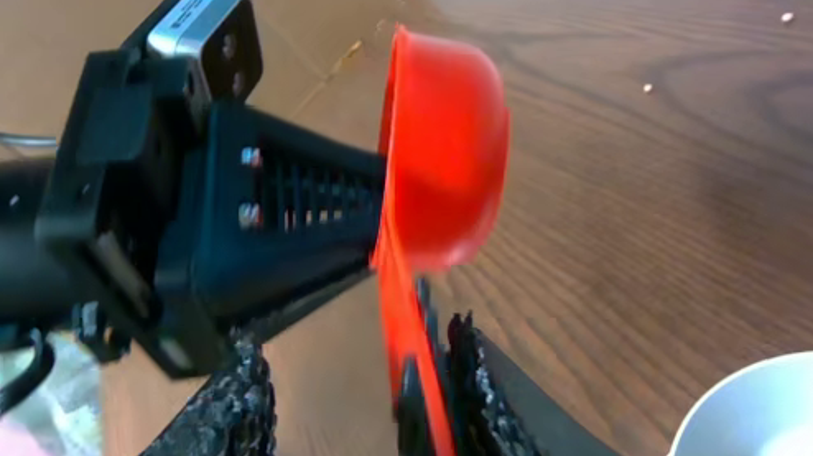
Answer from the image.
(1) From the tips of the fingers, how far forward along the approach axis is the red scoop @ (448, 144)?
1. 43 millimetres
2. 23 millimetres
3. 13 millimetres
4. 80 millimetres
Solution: 1
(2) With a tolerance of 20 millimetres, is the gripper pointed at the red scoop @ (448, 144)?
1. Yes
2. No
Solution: 2
